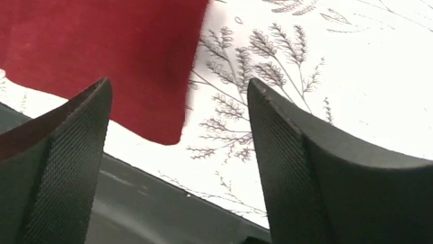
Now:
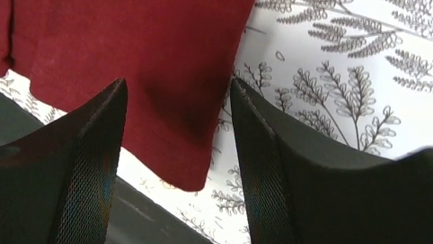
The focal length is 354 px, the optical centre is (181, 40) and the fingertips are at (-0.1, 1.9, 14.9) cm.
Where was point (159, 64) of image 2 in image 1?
[136, 37]
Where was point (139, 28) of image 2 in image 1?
[115, 7]
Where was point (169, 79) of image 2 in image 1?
[146, 49]
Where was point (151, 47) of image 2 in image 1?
[128, 22]
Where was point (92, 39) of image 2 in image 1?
[68, 20]
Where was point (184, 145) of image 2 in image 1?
[159, 106]
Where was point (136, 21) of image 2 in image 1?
[112, 0]
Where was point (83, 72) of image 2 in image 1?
[60, 52]
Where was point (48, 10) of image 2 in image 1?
out of view
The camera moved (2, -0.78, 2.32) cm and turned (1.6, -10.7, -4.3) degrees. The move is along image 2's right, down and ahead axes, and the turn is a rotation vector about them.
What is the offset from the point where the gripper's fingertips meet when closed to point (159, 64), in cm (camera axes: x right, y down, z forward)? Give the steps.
Match in image 1: (136, 37)
Lens distortion: small
Corrected for the turn = (136, 37) rotated by (-1.6, 10.7, 4.3) degrees = (202, 46)
Parallax in x = 202 − 159 = 43 px
Pixels from centre = 202 − 181 = 21 px
Depth = (focal length × move right − pixels from centre × move ahead) ÷ parallax = (354 × 2 − 21 × 2.32) ÷ 43 = (708 − 48.72) ÷ 43 = 659.28 ÷ 43 = 15.3 cm
Right of the camera = (x − centre x) × depth ÷ focal length = (159 − 181) × 15.3 ÷ 354 = -1.0 cm
Down from the camera = (y − centre y) × depth ÷ focal length = (64 − 40) × 15.3 ÷ 354 = 1.0 cm
Offset = (right, down, depth) − fingertips = (-1.0, 1.0, 15.3) − (-0.1, 1.9, 14.9) = (-0.9, -0.9, 0.4) cm
If I closed now, would that point be between the fingertips? maybe
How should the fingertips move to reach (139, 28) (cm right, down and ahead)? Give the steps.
Match in image 1: (115, 7)
Lens distortion: small
Corrected for the turn = (115, 7) rotated by (-1.6, 10.7, 4.3) degrees = (184, 15)
Parallax in x = 184 − 139 = 45 px
Pixels from centre = 184 − 181 = 3 px
Depth = (focal length × move right − pixels from centre × move ahead) ÷ parallax = (354 × 2 − 3 × 2.32) ÷ 45 = (708 − 6.96) ÷ 45 = 701.04 ÷ 45 = 15.6 cm
Right of the camera = (x − centre x) × depth ÷ focal length = (139 − 181) × 15.6 ÷ 354 = -1.9 cm
Down from the camera = (y − centre y) × depth ÷ focal length = (28 − 40) × 15.6 ÷ 354 = -0.5 cm
Offset = (right, down, depth) − fingertips = (-1.9, -0.5, 15.6) − (-0.1, 1.9, 14.9) = (-1.8, -2.4, 0.7) cm
If I closed now, would that point be between the fingertips? no
